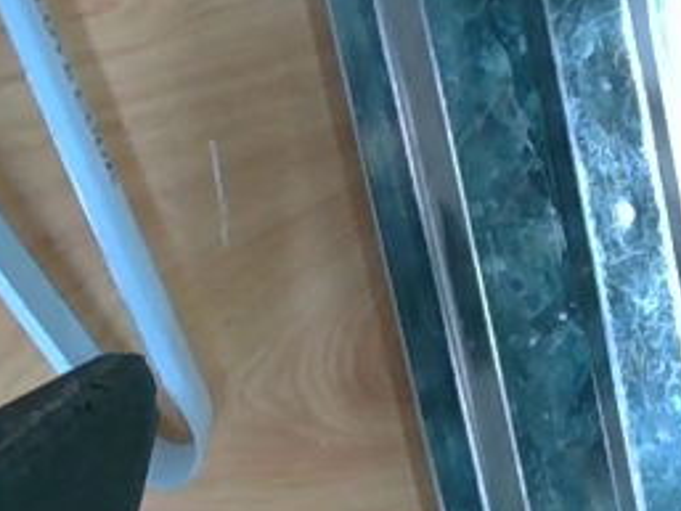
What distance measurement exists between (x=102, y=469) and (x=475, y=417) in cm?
13.1

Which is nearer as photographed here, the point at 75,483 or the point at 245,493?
the point at 75,483

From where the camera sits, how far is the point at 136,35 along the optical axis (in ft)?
0.804

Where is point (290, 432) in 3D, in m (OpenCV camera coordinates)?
(-0.010, 0.039, 0.258)

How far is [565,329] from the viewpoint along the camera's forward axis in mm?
252

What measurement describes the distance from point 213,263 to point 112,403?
115 mm

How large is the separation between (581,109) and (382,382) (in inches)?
2.93

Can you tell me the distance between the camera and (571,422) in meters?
0.256

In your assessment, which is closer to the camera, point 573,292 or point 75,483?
point 75,483

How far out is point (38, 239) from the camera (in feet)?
0.826

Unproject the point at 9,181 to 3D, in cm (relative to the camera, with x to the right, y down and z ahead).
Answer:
(-6.8, -1.6, 25.0)

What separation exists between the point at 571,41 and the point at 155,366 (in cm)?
11.4

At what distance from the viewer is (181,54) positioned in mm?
246

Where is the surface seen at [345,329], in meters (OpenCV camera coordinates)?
(0.002, 0.016, 0.254)

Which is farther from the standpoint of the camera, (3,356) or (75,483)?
(3,356)

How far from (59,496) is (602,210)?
0.513ft

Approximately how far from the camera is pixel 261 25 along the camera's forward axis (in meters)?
0.244

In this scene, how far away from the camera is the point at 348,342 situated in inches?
10.03

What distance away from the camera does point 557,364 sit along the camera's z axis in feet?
0.832

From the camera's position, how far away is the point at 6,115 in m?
0.248

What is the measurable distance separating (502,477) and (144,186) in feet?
0.332
